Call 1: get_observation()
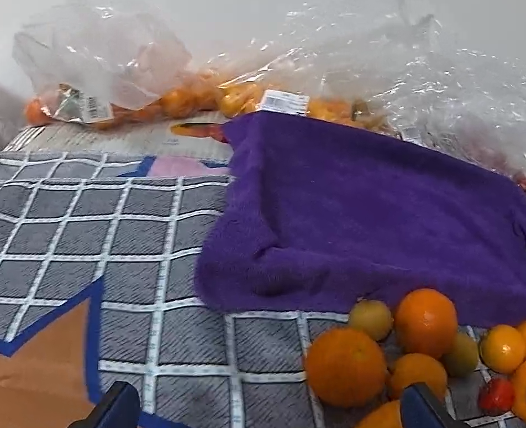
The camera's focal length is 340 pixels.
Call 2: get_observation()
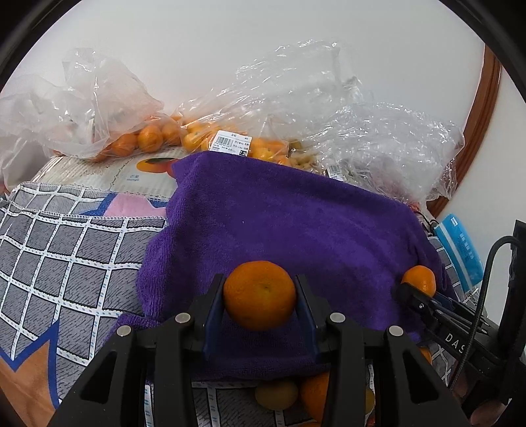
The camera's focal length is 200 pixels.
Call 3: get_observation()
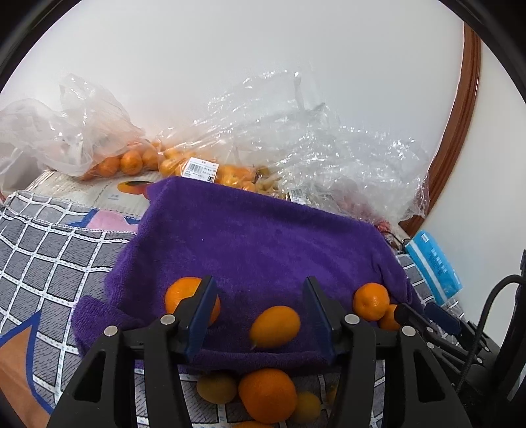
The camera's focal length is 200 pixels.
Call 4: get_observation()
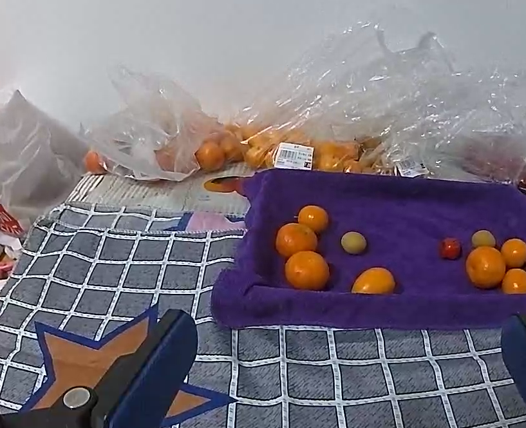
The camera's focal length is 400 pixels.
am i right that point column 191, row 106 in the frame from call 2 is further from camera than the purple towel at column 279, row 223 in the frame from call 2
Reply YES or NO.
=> YES.
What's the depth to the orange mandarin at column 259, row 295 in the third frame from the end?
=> 3.7 inches.
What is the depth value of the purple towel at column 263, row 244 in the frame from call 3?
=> 9.4 inches.
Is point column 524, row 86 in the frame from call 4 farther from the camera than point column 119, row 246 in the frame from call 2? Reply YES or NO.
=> YES.
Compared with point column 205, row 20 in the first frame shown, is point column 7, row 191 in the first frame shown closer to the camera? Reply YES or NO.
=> YES.
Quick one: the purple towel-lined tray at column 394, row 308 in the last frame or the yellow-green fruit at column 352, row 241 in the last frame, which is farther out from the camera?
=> The yellow-green fruit.
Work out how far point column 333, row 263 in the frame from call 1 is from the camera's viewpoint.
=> 6.8 inches.
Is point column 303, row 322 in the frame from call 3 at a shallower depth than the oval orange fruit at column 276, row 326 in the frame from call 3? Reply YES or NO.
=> NO.
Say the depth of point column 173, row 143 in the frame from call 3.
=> 11.4 inches.
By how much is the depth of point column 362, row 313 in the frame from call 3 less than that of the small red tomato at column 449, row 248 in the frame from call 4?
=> 8.1 inches.
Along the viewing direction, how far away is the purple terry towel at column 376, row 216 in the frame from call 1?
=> 10.9 inches.
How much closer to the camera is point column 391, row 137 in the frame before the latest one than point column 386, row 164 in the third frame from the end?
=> 1.5 inches.
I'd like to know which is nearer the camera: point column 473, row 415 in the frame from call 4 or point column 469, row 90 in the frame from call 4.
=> Point column 473, row 415 in the frame from call 4.
